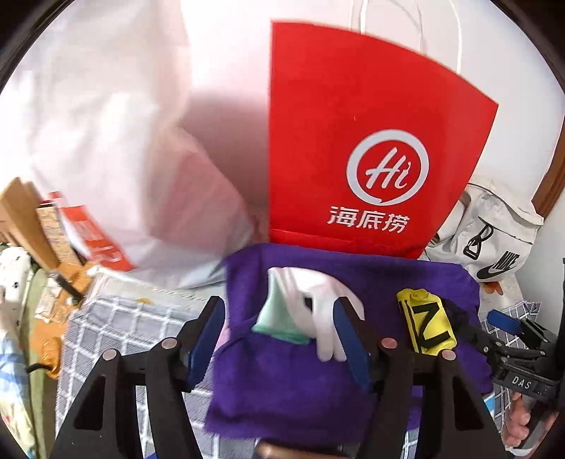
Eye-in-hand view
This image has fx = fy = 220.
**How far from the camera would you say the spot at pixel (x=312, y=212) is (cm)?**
about 22.9 centimeters

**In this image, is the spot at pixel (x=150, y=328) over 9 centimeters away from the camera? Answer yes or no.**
yes

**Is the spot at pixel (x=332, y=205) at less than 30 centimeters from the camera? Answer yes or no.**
yes

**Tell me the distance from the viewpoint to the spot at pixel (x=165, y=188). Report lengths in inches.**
about 5.3 inches

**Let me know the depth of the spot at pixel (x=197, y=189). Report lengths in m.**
about 0.171 meters

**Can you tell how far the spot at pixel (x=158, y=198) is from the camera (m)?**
about 0.130 meters

